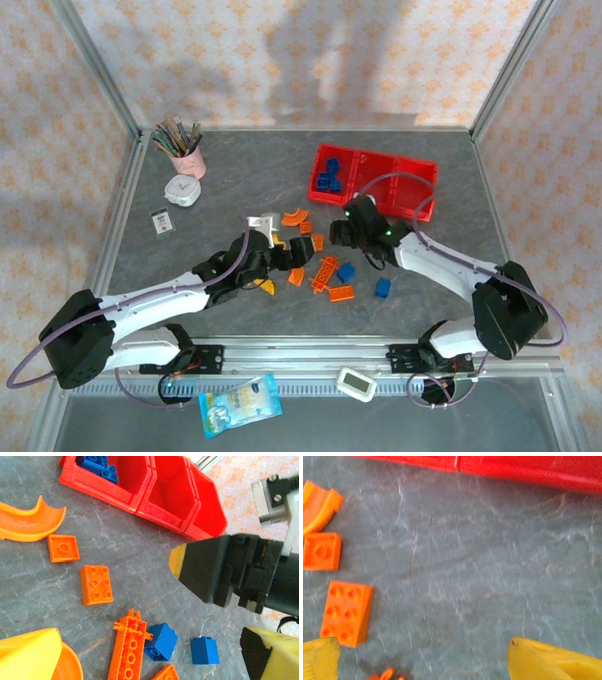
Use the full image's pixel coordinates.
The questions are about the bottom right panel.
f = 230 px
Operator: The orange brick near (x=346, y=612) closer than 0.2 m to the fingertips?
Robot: Yes.
